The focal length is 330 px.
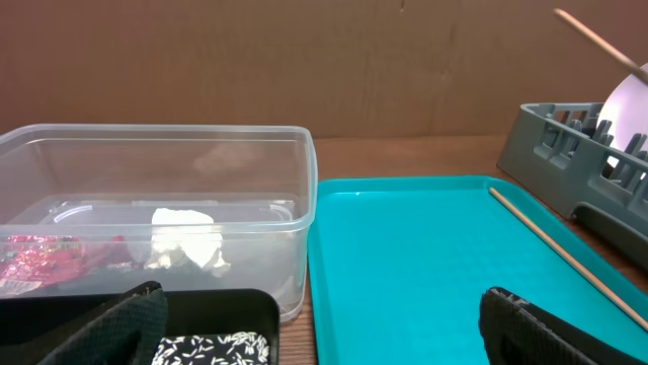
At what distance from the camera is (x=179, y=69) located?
52.8cm

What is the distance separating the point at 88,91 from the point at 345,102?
16.79 inches

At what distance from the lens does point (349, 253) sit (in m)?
0.350

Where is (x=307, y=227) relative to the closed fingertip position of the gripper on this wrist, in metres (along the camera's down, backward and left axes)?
(-0.003, -0.136, 0.011)

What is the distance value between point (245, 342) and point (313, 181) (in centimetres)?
13.6

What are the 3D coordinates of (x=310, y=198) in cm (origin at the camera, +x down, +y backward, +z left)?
(1.1, -25.0, 1.1)

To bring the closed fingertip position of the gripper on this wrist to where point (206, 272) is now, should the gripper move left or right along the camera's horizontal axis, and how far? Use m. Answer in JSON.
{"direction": "left", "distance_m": 0.087}

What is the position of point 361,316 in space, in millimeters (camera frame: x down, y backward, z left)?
(115, -283, -32)

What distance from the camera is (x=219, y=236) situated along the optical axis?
0.225 m

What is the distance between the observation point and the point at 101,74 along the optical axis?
0.519 m

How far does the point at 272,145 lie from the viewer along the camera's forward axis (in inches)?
14.70

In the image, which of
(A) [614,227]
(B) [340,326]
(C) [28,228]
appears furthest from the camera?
(A) [614,227]

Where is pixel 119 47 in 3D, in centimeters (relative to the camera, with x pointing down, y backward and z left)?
(-21.0, -50.2, 31.6)

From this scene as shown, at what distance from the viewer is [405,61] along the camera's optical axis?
1.854ft

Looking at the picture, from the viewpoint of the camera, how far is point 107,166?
1.233 feet

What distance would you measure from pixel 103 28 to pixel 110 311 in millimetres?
566

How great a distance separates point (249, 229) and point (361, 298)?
0.446 feet

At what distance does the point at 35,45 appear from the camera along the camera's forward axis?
48.9 centimetres

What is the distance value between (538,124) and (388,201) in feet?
0.820

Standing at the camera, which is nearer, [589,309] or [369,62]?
[589,309]

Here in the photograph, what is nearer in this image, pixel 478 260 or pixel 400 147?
pixel 478 260

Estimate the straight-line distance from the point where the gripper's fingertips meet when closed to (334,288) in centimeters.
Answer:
22.4

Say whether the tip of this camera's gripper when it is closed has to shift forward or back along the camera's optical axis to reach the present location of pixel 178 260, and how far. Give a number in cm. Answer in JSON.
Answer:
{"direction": "forward", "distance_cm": 14.0}

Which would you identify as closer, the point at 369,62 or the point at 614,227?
the point at 614,227

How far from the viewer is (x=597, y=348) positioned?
6.1 centimetres

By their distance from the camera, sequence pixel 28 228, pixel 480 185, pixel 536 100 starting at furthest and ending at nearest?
pixel 536 100 > pixel 480 185 > pixel 28 228

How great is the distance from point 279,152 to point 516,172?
37.5 cm
